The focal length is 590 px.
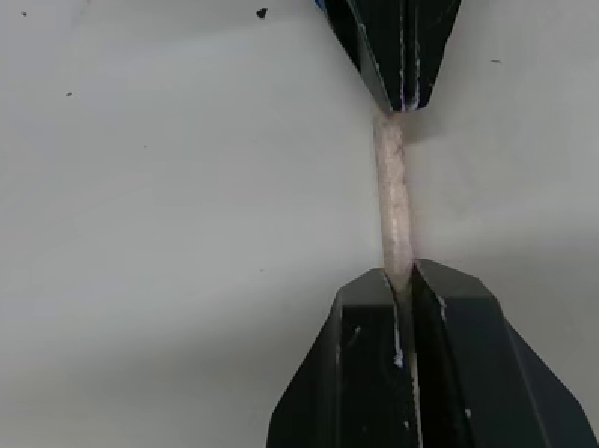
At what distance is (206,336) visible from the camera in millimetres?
106

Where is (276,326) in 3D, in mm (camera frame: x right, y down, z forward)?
(-4, 18, 105)

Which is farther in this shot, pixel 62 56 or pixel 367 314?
pixel 62 56

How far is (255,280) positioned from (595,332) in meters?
0.06

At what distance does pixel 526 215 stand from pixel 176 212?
64mm

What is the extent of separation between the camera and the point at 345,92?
113mm

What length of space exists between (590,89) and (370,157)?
4.4 cm

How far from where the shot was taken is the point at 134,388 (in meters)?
0.11

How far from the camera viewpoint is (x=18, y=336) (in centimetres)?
11.2

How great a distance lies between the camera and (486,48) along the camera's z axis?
0.365 ft

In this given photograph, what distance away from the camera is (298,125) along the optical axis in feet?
0.37

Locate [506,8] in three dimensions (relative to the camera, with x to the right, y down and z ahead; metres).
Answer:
(0.040, -0.042, 0.113)

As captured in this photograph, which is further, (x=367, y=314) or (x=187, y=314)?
(x=187, y=314)

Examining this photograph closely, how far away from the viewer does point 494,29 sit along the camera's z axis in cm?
11.2

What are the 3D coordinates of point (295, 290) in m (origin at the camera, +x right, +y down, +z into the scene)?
(-0.001, 0.012, 0.105)

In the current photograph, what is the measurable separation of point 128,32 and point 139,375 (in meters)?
0.07

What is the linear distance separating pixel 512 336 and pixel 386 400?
0.73 inches

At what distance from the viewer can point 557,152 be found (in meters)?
0.10

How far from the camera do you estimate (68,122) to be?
120 mm

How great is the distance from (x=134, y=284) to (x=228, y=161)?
0.093 feet
